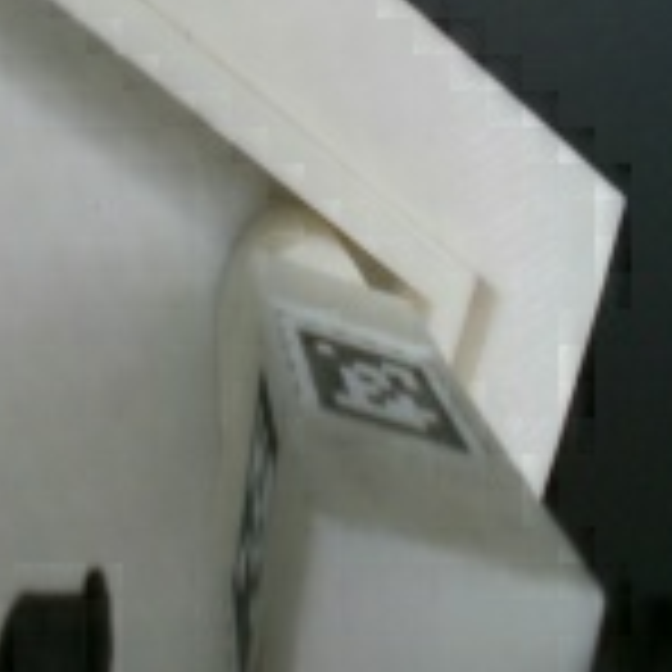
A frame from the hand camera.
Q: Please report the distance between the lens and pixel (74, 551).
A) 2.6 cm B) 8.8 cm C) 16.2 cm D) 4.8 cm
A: C) 16.2 cm
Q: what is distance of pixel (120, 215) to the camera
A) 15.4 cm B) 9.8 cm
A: A) 15.4 cm
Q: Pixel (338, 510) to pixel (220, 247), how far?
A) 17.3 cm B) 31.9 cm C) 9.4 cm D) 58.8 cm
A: C) 9.4 cm
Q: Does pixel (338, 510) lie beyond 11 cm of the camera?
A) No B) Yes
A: A) No
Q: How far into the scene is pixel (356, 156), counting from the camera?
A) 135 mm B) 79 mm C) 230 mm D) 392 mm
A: A) 135 mm
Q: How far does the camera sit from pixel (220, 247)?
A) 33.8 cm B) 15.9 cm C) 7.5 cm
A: B) 15.9 cm
